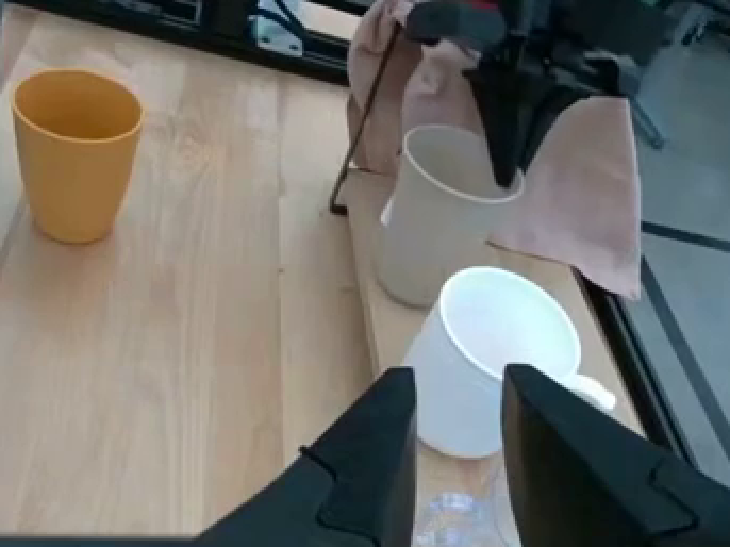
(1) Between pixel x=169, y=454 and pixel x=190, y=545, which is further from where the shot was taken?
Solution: pixel x=169, y=454
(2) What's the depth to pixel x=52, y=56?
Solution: about 62.5cm
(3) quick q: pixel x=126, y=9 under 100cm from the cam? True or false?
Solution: true
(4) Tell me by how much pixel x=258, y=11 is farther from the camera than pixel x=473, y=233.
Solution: about 29.6cm
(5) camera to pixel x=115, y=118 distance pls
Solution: about 46.7cm
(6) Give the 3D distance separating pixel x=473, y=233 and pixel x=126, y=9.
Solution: about 45.8cm
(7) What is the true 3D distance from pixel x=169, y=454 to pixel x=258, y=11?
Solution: about 49.4cm
